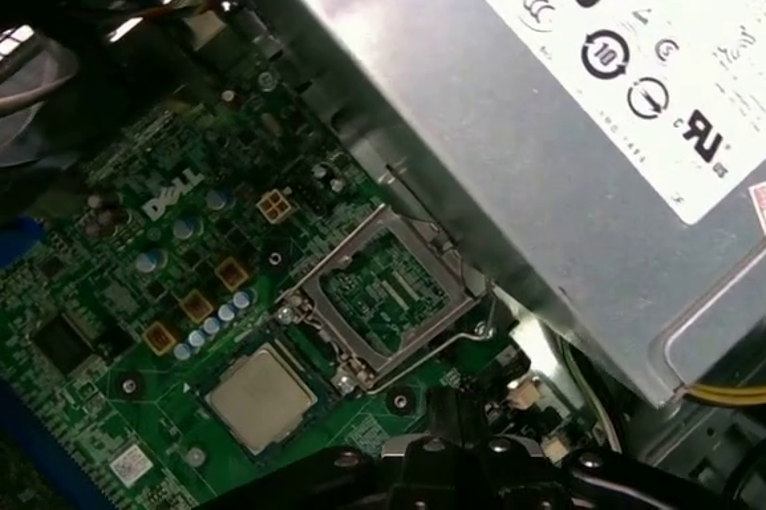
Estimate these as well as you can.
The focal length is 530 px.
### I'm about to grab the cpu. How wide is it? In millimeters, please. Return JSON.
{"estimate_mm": 33}

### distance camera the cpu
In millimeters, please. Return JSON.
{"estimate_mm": 202}

